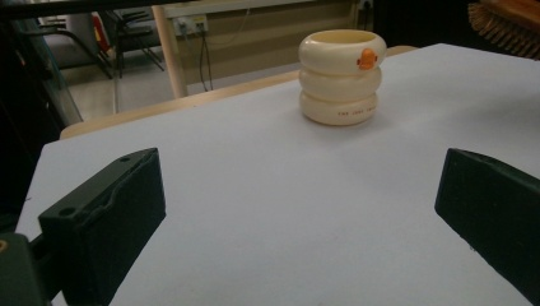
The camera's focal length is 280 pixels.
**Tell me the distance between the point at <133, 50> and the point at <490, 140>. Give it in cm. Round it.**
roughly 369 cm

**Can you tell how far the point at <46, 133> is from the camera in cm? Round it.**
roughly 117 cm

**depth of the point at <133, 50>
Give it in cm. Round it.**
roughly 325 cm

**Report the depth value at the point at <490, 140>. Give it in cm. Round it.**
roughly 31 cm

**distance from camera to the point at <427, 94> in cm? Round it.**
roughly 42 cm

